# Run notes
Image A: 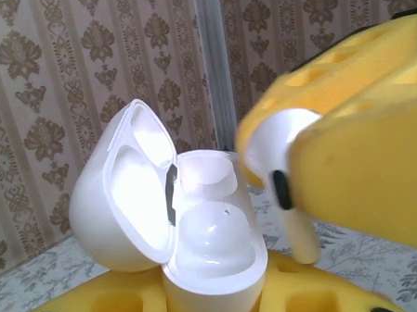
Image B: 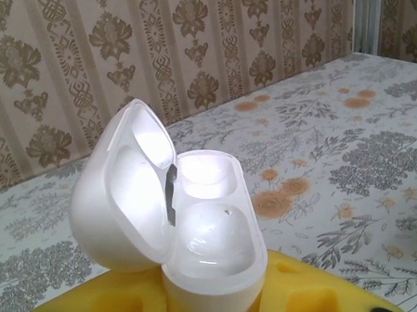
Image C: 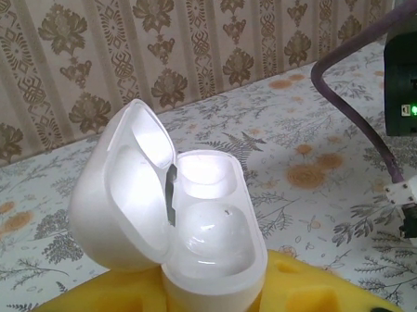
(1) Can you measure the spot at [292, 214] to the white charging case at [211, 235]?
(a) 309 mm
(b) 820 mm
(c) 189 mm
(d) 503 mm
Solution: (a) 309 mm
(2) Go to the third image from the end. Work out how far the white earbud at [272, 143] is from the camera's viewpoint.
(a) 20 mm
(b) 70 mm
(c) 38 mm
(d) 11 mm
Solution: (b) 70 mm
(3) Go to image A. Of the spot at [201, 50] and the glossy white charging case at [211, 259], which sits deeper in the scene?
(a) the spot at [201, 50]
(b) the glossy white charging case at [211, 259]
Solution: (a) the spot at [201, 50]
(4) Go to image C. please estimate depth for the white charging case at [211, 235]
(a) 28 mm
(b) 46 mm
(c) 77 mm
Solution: (c) 77 mm
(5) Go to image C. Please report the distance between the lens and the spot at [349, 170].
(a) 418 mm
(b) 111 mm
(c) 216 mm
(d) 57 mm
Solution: (a) 418 mm
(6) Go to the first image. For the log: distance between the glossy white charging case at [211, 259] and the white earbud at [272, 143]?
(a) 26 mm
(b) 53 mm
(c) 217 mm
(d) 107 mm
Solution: (a) 26 mm
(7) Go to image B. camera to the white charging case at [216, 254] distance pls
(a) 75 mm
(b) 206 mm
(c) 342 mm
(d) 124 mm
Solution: (a) 75 mm
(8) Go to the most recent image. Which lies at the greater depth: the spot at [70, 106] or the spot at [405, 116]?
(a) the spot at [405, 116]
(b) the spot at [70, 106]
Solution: (b) the spot at [70, 106]
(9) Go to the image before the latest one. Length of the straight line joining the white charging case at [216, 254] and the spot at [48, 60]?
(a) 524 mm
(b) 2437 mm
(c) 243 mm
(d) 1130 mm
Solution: (a) 524 mm
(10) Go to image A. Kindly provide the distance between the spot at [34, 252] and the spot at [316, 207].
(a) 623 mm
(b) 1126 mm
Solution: (a) 623 mm
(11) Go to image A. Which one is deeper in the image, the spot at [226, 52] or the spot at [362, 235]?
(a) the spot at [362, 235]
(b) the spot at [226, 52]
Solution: (b) the spot at [226, 52]
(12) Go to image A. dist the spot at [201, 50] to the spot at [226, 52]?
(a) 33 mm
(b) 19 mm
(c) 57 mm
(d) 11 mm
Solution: (c) 57 mm
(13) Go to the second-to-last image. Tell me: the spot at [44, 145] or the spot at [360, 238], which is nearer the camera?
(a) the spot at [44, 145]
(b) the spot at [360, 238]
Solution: (b) the spot at [360, 238]
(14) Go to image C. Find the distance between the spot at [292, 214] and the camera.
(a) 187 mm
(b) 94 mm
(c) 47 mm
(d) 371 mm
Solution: (d) 371 mm
